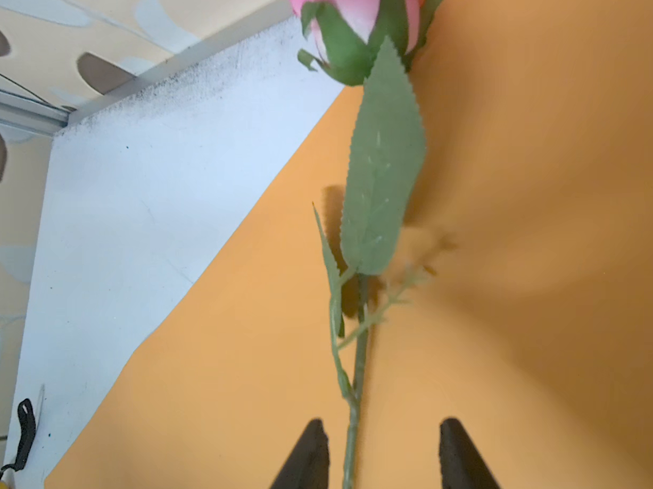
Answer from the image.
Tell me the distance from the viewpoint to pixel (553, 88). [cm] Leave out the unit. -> 10.1
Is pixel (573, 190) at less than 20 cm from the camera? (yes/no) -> Yes.
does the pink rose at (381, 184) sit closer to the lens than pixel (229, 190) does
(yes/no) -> Yes.
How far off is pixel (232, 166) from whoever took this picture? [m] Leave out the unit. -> 0.226
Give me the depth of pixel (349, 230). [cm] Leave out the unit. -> 13.2
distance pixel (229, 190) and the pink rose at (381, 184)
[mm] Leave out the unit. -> 134
